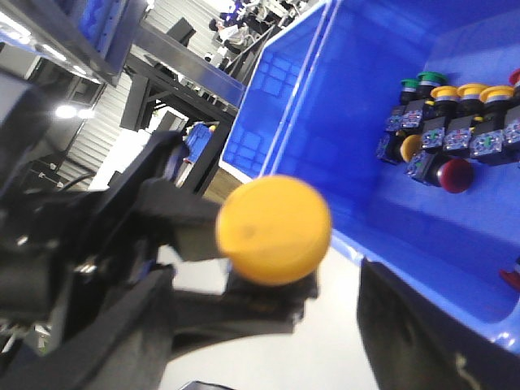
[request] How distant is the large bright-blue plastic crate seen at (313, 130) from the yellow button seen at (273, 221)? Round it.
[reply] 45 cm
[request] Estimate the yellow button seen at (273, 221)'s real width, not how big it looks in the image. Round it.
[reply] 4 cm
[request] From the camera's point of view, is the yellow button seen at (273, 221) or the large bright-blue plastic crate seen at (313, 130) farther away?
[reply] The large bright-blue plastic crate
